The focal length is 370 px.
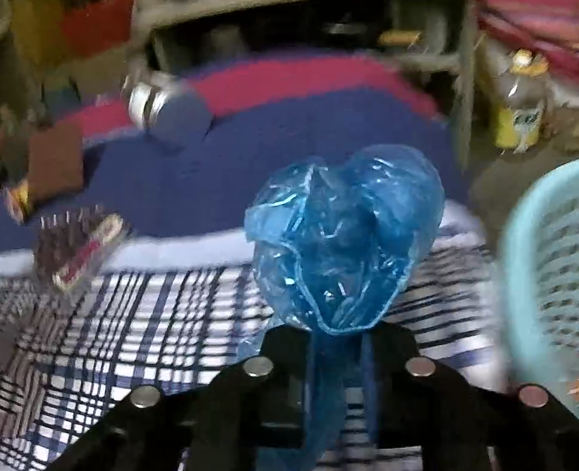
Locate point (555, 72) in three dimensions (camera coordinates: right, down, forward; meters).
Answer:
(0.916, -0.556, 0.948)

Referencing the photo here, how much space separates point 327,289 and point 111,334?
0.500 feet

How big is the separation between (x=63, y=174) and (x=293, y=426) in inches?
13.72

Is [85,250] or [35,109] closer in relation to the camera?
[85,250]

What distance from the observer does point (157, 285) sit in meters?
0.214

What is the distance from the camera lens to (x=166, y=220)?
258mm

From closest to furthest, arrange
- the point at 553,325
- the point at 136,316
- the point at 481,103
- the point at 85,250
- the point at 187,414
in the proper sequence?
1. the point at 187,414
2. the point at 136,316
3. the point at 85,250
4. the point at 553,325
5. the point at 481,103

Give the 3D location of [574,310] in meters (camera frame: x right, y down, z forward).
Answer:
(0.264, 0.079, 0.269)

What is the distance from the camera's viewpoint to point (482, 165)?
98.3 centimetres

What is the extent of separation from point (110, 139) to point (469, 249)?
0.392m

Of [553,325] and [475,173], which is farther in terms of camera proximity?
[475,173]

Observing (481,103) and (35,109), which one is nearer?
(35,109)

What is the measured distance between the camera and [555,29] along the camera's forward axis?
85.7cm

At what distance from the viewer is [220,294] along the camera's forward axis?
199mm

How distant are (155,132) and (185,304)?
18.3 cm

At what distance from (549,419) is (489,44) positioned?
4.167ft

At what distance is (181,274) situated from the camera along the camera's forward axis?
0.714 ft

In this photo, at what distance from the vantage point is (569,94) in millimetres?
981

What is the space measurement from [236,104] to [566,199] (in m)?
0.313

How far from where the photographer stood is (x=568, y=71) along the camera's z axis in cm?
92.8

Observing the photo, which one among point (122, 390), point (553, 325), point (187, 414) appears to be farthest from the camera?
point (553, 325)

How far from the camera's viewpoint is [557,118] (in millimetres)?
1010

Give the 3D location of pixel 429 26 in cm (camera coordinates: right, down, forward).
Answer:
(30.7, -47.0, 69.3)
